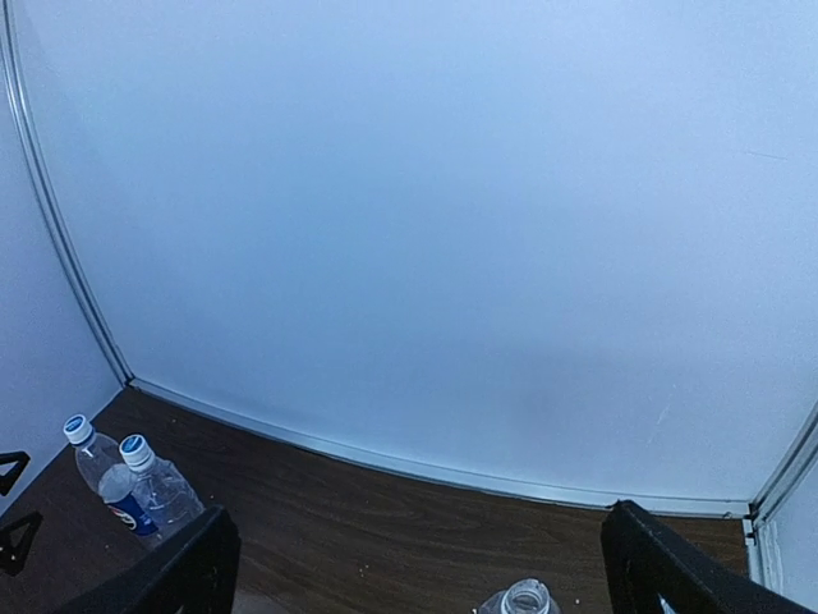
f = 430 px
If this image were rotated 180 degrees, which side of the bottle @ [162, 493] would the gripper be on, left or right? left
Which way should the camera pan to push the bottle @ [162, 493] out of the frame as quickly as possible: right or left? right
